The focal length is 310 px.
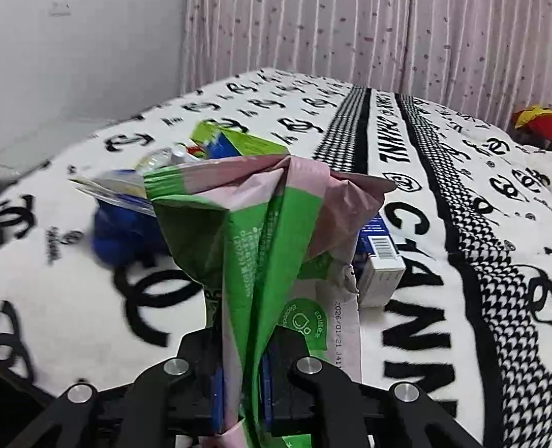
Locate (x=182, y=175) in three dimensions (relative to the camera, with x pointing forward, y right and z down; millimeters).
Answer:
(89, -28, -15)

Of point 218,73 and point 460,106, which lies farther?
point 218,73

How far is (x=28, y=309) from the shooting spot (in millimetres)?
226

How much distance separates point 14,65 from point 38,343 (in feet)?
4.986

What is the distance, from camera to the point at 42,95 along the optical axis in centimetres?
118.7

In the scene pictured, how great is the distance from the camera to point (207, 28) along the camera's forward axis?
213.1 centimetres

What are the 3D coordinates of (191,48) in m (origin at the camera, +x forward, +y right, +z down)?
(2.211, -0.655, -1.452)

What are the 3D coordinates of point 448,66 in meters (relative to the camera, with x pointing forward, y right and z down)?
(1.792, 1.262, -1.121)

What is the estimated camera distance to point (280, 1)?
1.908m

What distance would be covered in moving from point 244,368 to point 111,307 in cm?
20.7

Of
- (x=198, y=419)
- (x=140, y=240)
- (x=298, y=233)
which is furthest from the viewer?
(x=140, y=240)

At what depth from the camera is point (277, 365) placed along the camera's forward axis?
8.1 centimetres

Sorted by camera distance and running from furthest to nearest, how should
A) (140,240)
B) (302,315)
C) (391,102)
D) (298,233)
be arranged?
(391,102), (140,240), (302,315), (298,233)

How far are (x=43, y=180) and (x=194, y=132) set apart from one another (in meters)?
0.267

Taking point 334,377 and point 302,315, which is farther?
point 302,315

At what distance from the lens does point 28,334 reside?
21.2cm

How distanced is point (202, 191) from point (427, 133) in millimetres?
911

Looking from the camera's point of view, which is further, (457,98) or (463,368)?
(457,98)

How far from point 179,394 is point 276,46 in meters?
2.484

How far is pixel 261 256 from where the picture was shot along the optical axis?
88 mm

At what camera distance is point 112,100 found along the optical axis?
172.2cm

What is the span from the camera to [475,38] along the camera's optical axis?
1598 millimetres

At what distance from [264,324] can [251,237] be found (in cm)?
2.5
